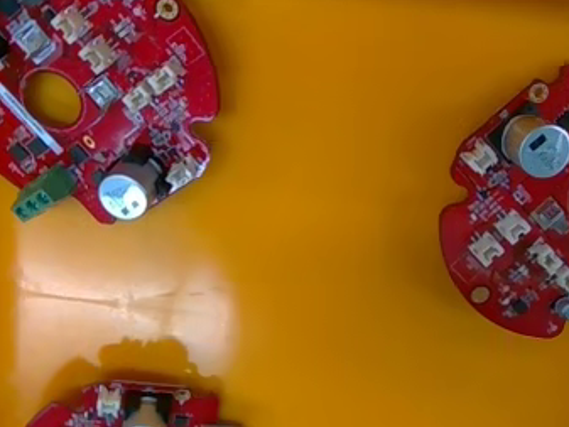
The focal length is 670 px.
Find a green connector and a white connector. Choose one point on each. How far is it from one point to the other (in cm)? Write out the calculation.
Green connector: pixel (51, 186), depth ≈ 20.8 cm
White connector: pixel (510, 228), depth ≈ 20.7 cm
Gap in the image plane ≈ 14.5 cm
Depth gap = 20.8 - 20.7 = 0.1 cm
Distance = √(gap in the image plane² + depth gap²) = √(14.5² + 0.1²) = 14.5 cm
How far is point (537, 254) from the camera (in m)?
0.21
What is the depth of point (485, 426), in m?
0.26
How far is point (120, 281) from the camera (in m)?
0.24
